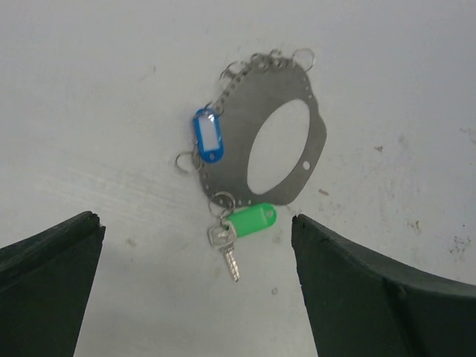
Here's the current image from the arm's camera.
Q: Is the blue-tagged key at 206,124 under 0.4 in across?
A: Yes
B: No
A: B: No
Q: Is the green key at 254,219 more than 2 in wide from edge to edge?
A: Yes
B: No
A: B: No
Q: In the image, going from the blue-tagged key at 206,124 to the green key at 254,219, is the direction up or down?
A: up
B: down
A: B: down
